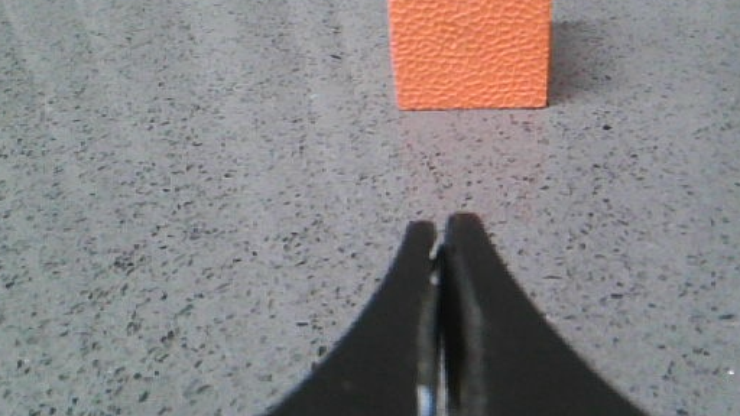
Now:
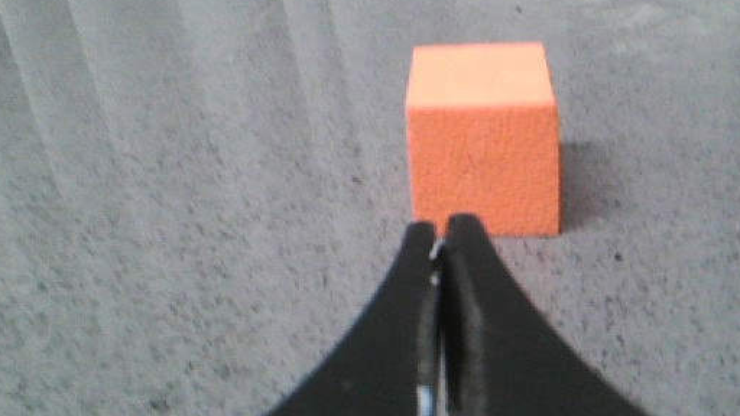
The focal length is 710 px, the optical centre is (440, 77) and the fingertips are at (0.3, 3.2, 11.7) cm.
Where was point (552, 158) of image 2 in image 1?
[542, 25]
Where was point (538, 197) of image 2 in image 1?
[526, 66]
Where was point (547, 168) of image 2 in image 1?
[536, 35]
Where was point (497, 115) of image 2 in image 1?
out of view
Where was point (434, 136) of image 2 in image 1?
[416, 1]
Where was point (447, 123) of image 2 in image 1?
out of view
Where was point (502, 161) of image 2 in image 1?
[488, 27]
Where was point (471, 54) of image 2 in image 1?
out of view
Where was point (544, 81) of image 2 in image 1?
out of view
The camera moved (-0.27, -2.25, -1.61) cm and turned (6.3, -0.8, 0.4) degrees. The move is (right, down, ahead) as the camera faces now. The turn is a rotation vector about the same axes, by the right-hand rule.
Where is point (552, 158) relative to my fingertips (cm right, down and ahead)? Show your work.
Same point in image 1: (542, 25)
Lens distortion: small
With the camera's turn undone = (542, 25) rotated by (-6.3, 0.8, -0.4) degrees = (552, 102)
Disparity in y = 102 - 158 = -56 px
Pixels from centre = 102 - 77 = 25 px
Depth = (focal length · move down - pixels from centre · move ahead) / disparity = (710 · (-2.25) - 25 · (-1.61)) / (-56) = (-1597.5 - (-40.25)) / (-56) = -1557.25 / (-56) = 27.8 cm
Right of the camera = (x - centre x) · depth / focal length = (552 - 440) · 27.8 / 710 = 4.4 cm
Down from the camera = (y - centre y) · depth / focal length = (158 - 77) · 27.8 / 710 = 3.2 cm
From the fingertips = (right, down, depth) - fingertips = (4.4, 3.2, 27.8) - (0.3, 3.2, 11.7) = (4.1, 0.0, 16.1) cm
Is that point where the fingertips would close? no
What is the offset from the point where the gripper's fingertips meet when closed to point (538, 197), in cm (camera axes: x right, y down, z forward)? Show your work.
Same point in image 1: (526, 66)
Lens distortion: small
With the camera's turn undone = (526, 66) rotated by (-6.3, 0.8, -0.4) degrees = (537, 144)
Disparity in y = 144 - 197 = -53 px
Pixels from centre = 144 - 77 = 67 px
Depth = (focal length · move down - pixels from centre · move ahead) / disparity = (710 · (-2.25) - 67 · (-1.61)) / (-53) = (-1597.5 - (-107.87)) / (-53) = -1489.63 / (-53) = 28.1 cm
Right of the camera = (x - centre x) · depth / focal length = (538 - 440) · 28.1 / 710 = 3.9 cm
Down from the camera = (y - centre y) · depth / focal length = (197 - 77) · 28.1 / 710 = 4.7 cm
From the fingertips = (right, down, depth) - fingertips = (3.9, 4.7, 28.1) - (0.3, 3.2, 11.7) = (3.6, 1.5, 16.4) cm
Is that point where the fingertips would close? no
